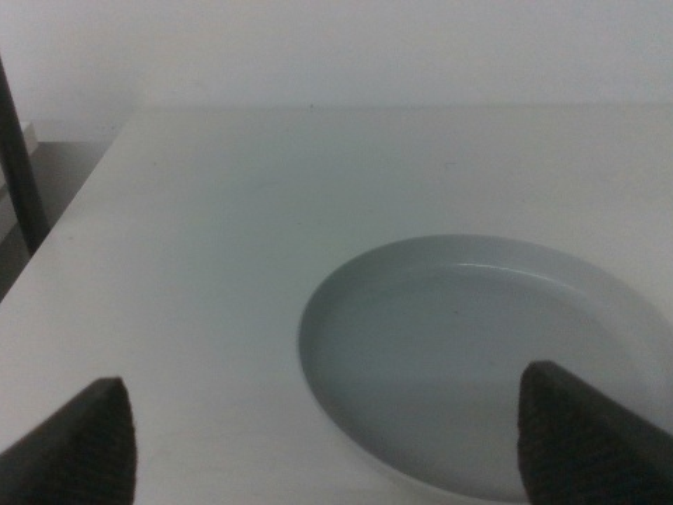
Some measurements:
please estimate depth for the spot at pixel [114, 122]
Round it.

about 62 centimetres

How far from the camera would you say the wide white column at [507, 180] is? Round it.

can't see any wide white column

Checking: how far is the spot at pixel [644, 382] from my camera right now? Round it.

about 31 centimetres

